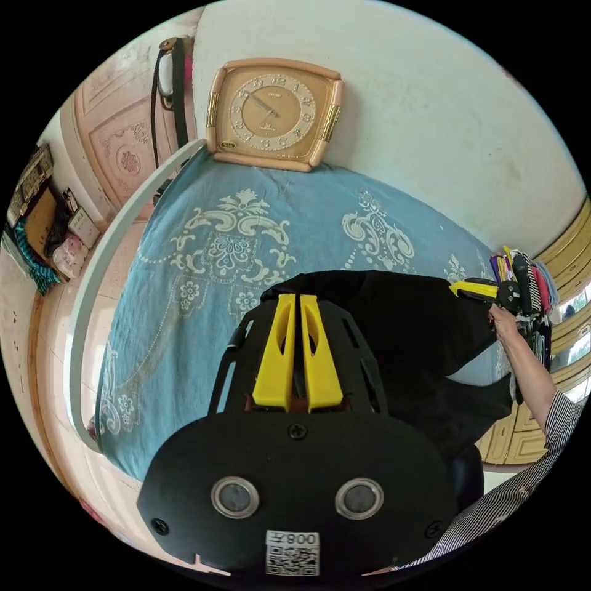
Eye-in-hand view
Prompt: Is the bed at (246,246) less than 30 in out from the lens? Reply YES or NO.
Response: YES

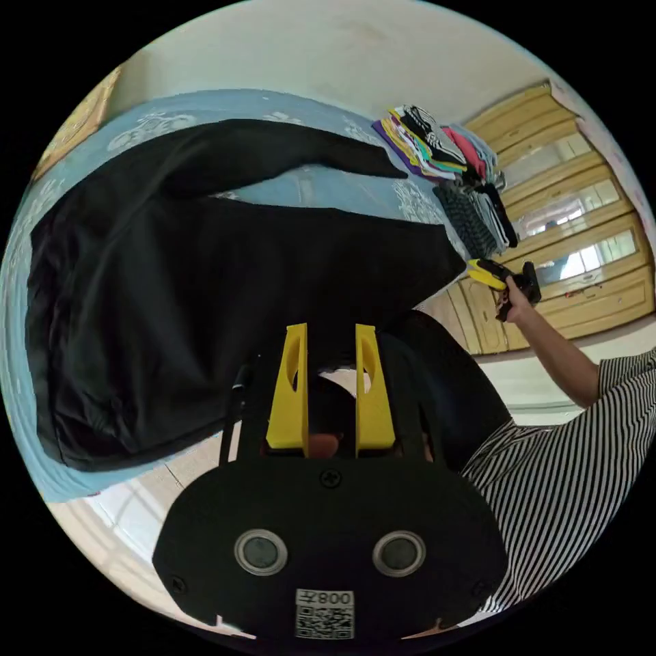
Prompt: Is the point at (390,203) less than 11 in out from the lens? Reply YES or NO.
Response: NO

